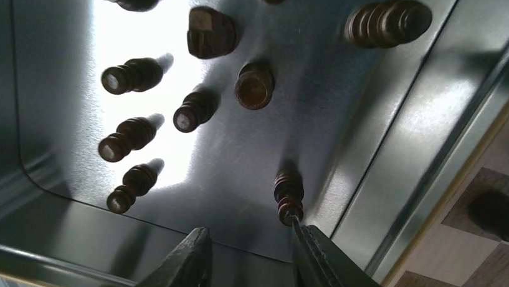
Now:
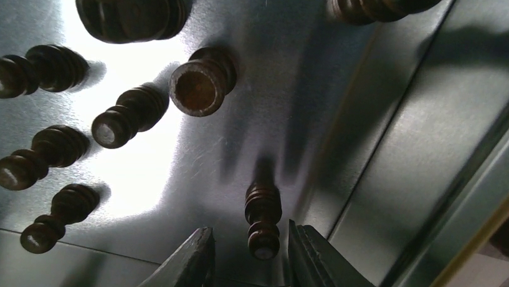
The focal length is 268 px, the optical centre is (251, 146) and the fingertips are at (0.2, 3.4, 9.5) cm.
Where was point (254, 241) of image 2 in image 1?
[284, 210]
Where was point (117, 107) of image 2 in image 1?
[189, 103]
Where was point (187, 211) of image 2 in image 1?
[226, 191]
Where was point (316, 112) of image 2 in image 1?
[334, 113]
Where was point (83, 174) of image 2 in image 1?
[147, 157]
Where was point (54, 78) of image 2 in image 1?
[143, 82]
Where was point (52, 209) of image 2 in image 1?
[124, 183]
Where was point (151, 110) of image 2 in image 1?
[209, 107]
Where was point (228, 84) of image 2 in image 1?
[272, 88]
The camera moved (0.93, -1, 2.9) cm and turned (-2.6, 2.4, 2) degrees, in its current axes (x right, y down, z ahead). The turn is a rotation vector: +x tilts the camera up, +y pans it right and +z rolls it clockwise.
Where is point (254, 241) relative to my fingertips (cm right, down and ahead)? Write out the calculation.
In image 1: (284, 210)
Lens distortion: small
With the camera's turn undone = (284, 210) rotated by (2.6, -2.4, -2) degrees = (274, 196)
Disparity in y = 196 - 241 = -45 px
Pixels from centre = 196 - 146 = 50 px
Depth = (focal length * move down - pixels from centre * move ahead) / disparity = (268 * (-1) - 50 * 2.9) / (-45) = (-268 - 145) / (-45) = -413 / (-45) = 9.2 cm
Right of the camera = (x - centre x) * depth / focal length = (254 - 251) * 9.2 / 268 = 0.1 cm
Down from the camera = (y - centre y) * depth / focal length = (241 - 146) * 9.2 / 268 = 3.3 cm
Offset = (right, down, depth) - fingertips = (0.1, 3.3, 9.2) - (0.2, 3.4, 9.5) = (-0.1, -0.1, -0.3) cm
If I closed now, would that point be between the fingertips? yes
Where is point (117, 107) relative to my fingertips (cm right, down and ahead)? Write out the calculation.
In image 1: (189, 103)
Lens distortion: small
With the camera's turn undone = (189, 103) rotated by (2.6, -2.4, -2) degrees = (175, 92)
Disparity in x = 175 - 117 = 58 px
Pixels from centre = 175 - 251 = -76 px
Depth = (focal length * move right - pixels from centre * move ahead) / disparity = (268 * 0.93 - (-76) * 2.9) / 58 = (249.24 - (-220.4)) / 58 = 469.64 / 58 = 8.1 cm
Right of the camera = (x - centre x) * depth / focal length = (117 - 251) * 8.1 / 268 = -4.0 cm
Down from the camera = (y - centre y) * depth / focal length = (107 - 146) * 8.1 / 268 = -1.2 cm
Offset = (right, down, depth) - fingertips = (-4.0, -1.2, 8.1) - (0.2, 3.4, 9.5) = (-4.2, -4.6, -1.4) cm
If I closed now, would that point be between the fingertips? no
